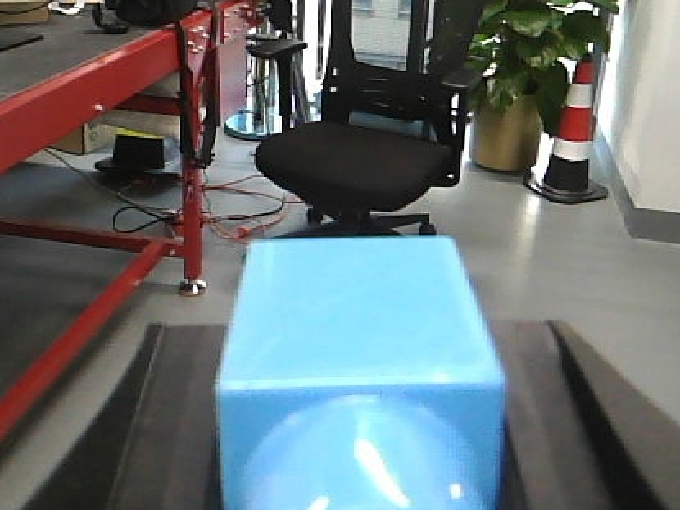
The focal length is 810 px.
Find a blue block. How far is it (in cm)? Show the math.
Pixel: (358, 320)
Opposite edges: (218, 414), (505, 406)
Apparent span = √((505 − 218)² + (414 − 406)²) = 287 px
Physical span ≈ 2.9 cm
Depth = focal length × physical span ÷ apparent span = 810 × 2.9 ÷ 287 = 8.2 cm
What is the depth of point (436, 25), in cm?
229.0
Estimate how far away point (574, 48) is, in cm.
272.0
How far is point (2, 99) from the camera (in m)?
1.377
